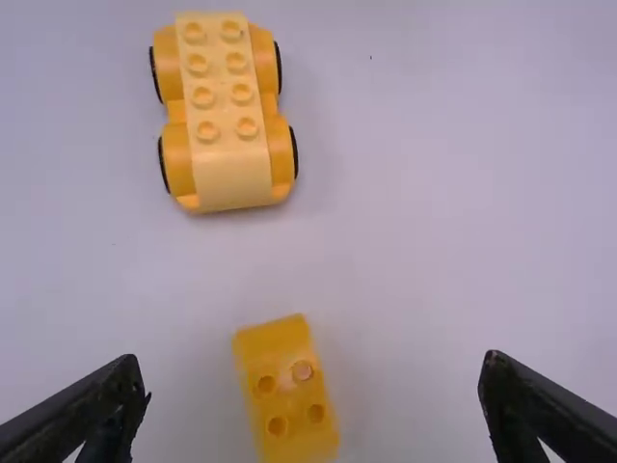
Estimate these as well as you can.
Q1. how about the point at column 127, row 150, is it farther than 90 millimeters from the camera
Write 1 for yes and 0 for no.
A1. 1

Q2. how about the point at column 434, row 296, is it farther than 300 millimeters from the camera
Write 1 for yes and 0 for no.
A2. 0

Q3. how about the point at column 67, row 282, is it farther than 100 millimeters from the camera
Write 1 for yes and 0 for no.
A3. 1

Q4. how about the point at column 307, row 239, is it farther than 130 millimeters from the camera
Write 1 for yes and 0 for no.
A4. 1

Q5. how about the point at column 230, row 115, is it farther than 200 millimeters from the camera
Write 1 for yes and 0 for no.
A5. 0

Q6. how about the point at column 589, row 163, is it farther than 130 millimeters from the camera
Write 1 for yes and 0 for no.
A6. 1

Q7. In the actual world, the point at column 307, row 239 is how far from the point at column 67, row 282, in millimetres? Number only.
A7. 113

